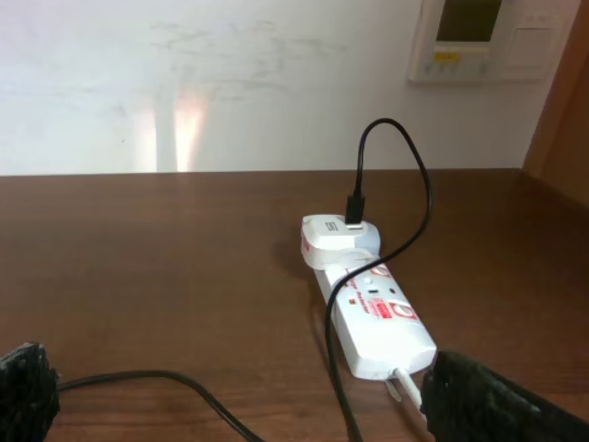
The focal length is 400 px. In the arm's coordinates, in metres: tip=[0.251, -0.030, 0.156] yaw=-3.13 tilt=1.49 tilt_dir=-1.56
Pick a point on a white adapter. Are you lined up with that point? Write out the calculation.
White adapter: pixel (389, 348)
Going straight down, the gripper lands: below the picture
Offset right in the picture ≈ 0.108 m
Offset up in the picture ≈ 0.143 m
Picture right, in the arm's axes = (cos(yaw), sin(yaw)) = (cos(-3.13), sin(-3.13)) = (-1.000, -0.012)
Picture up, in the arm's axes = (-sin(yaw), cos(yaw)) = (0.012, -1.000)
Move = offset right × picture right + offset up × picture up = 0.108 × (-1.000, -0.012) + 0.143 × (0.012, -1.000) = (-0.106, -0.144) m
Goal = tip + move = (0.251, -0.030) + (-0.106, -0.144) = (0.145, -0.174) m
Length of the move = √((-0.106)² + (-0.144)²) = 0.179 m
Lined up (within 0.02 m)? 0.179 ≥ 0.02, so no
